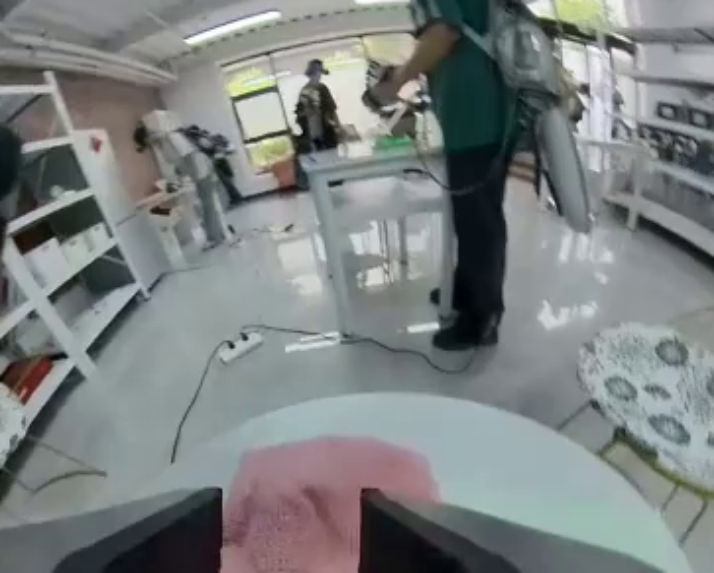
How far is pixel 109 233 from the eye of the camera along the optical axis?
1797 mm

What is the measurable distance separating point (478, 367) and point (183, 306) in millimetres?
1895

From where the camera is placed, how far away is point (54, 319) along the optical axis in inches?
43.70

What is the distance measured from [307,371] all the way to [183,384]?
2.023 feet

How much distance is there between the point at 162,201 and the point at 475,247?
3.18 m

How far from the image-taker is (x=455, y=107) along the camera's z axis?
3.196 feet

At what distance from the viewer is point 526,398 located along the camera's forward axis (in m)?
1.02

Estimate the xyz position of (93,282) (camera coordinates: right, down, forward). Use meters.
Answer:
(-2.213, -0.132, 1.933)

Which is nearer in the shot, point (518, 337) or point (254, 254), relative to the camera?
point (518, 337)

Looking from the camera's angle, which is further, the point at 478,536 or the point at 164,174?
the point at 164,174

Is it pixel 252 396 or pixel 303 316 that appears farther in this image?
pixel 303 316

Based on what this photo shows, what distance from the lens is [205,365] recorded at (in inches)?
52.17

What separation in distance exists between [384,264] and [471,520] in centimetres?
205.1

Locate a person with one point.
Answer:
(453, 73)

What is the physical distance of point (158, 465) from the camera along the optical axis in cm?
80.9

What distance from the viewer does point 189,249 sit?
307.8 centimetres

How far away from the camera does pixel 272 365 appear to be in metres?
1.30

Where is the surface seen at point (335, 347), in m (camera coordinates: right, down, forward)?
(-0.097, 0.286, 1.383)
